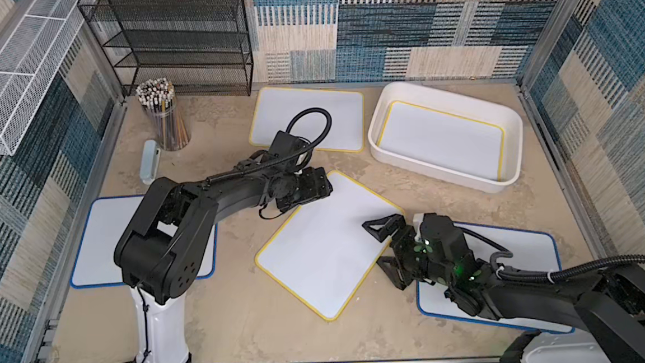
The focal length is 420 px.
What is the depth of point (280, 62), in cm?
120.9
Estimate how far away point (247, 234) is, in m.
0.942
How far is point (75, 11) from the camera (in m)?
0.865
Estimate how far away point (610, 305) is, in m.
0.458
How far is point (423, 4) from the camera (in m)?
1.085
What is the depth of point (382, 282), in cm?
87.6
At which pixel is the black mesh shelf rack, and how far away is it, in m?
(186, 27), 1.115 m
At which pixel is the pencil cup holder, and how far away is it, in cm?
(156, 96), 95.9 cm
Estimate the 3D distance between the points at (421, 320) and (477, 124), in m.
0.535
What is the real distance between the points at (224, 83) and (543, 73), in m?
0.911
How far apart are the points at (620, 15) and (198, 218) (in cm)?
93.8
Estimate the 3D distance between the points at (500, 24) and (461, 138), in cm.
32.3
